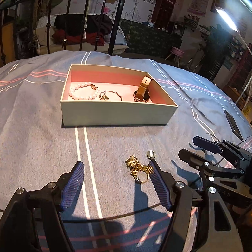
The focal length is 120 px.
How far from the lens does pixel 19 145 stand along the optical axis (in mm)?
119

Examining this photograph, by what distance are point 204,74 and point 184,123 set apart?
2.38 metres

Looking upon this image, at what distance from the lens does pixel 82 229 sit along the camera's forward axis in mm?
79

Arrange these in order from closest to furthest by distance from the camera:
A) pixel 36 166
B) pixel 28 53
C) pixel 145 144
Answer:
pixel 36 166 → pixel 145 144 → pixel 28 53

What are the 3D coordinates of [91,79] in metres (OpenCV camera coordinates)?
(-0.083, -0.113, 0.268)

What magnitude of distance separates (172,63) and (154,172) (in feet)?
10.36

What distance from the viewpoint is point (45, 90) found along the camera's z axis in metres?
0.21

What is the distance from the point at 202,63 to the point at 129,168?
2948 millimetres

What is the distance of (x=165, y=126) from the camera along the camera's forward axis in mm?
229

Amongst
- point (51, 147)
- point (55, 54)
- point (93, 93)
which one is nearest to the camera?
point (51, 147)

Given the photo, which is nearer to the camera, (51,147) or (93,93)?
(51,147)

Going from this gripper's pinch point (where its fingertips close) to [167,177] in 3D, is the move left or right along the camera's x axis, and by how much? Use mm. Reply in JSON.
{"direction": "right", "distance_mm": 44}

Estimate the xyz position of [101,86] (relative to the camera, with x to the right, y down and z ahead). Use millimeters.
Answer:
(-57, -95, 270)

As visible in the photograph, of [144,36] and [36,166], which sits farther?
[144,36]

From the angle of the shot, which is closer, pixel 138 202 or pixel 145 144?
pixel 138 202

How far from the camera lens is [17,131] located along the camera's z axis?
5.15 inches

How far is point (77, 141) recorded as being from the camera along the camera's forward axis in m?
0.16

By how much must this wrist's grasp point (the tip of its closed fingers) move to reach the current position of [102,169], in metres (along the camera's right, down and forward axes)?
(-0.019, 0.015, 0.011)

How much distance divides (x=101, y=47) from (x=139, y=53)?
1.44 meters

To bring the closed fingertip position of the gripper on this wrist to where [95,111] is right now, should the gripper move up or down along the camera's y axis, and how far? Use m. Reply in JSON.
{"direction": "up", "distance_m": 0.060}

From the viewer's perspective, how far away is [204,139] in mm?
176

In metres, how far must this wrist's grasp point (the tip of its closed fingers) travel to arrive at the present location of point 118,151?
0.04

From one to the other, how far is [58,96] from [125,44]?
137.5 cm

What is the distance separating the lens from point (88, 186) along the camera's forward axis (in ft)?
0.39

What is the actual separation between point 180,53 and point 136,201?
3.12 m

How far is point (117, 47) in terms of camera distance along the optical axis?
1181 millimetres

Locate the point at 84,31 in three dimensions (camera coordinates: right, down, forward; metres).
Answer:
(-0.247, -0.606, 0.541)
